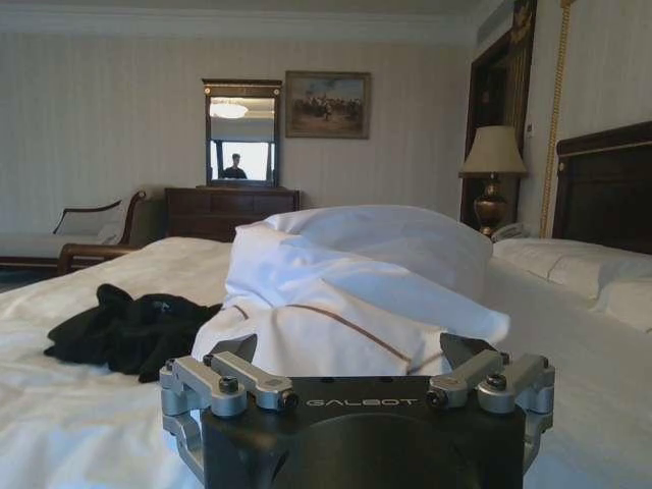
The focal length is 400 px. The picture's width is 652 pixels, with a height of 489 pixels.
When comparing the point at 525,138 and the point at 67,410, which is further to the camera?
the point at 525,138

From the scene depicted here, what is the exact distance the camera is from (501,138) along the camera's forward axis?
2.507m

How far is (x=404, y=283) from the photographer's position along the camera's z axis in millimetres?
477

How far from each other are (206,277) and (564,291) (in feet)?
3.853

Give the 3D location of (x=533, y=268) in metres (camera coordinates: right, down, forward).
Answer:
(0.852, 0.074, 1.658)

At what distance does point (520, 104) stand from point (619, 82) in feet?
3.141

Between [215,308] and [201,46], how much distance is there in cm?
367.2

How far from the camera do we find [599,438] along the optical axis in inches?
20.83

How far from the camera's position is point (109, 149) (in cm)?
387.3

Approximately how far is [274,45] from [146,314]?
3.627 metres

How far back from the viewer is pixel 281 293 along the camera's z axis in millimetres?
520

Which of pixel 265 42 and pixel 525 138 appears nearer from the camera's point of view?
pixel 525 138

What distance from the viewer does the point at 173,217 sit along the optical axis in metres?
3.487

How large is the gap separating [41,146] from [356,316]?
4598 mm

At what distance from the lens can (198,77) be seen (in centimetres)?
377.4

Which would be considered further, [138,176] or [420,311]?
[138,176]

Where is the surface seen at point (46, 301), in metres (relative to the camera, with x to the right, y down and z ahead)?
(-0.644, 0.116, 0.914)

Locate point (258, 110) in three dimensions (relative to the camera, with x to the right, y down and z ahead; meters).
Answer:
(-0.654, -1.320, 3.784)

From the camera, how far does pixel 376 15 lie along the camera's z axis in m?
3.678

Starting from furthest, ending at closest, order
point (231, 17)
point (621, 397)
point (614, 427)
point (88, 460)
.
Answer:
1. point (231, 17)
2. point (621, 397)
3. point (614, 427)
4. point (88, 460)

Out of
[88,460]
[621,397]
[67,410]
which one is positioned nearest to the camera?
[88,460]

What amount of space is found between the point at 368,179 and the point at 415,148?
0.540 meters

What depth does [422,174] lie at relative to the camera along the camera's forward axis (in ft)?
12.811
